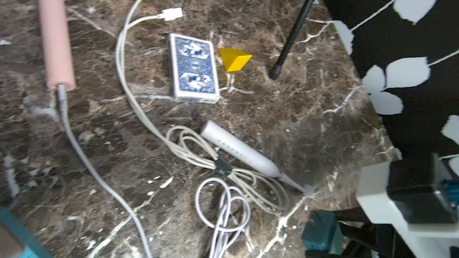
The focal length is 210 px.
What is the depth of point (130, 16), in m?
0.29
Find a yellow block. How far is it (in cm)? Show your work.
Pixel: (236, 58)
Edges: (222, 60), (249, 60)
Size in the image = 249 − 222 = 27 px
Actual size ≈ 4.4 cm
Distance = focal length × actual size / size in the image = 210 × 4.4 / 27 = 34.2 cm
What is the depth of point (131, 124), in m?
0.27
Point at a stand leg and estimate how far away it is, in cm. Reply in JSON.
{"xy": [274, 73], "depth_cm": 39.6}
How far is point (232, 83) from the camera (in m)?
0.36
